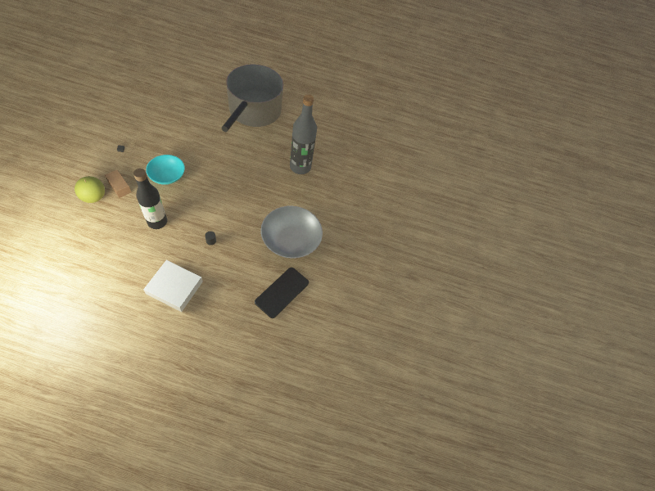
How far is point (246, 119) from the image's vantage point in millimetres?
1574

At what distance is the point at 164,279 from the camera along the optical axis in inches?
48.12

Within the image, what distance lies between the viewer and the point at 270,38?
1.87m

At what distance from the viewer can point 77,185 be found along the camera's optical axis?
1297 mm

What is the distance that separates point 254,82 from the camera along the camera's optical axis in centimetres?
166.0

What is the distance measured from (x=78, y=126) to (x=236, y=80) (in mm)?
564

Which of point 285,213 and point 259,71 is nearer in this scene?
point 285,213

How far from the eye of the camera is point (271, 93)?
1685 mm

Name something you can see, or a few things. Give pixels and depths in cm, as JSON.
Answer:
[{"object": "box", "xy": [118, 183], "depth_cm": 135.8}, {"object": "pot", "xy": [254, 90], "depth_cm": 169.0}, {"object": "phone", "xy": [281, 292], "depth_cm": 127.4}, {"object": "bottle", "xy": [303, 138], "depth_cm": 136.8}]

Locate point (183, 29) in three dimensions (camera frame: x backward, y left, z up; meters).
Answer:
(-1.822, 0.597, 0.897)

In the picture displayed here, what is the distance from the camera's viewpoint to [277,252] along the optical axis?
1.32 meters

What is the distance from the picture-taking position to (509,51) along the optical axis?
2.05 metres

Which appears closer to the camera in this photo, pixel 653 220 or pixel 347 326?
pixel 347 326

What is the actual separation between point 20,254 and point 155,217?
384 millimetres

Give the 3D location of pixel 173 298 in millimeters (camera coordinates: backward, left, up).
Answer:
(-1198, 422, -144)

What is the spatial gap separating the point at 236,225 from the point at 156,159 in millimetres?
352

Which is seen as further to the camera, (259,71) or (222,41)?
(222,41)

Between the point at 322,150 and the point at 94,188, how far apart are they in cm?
75.1
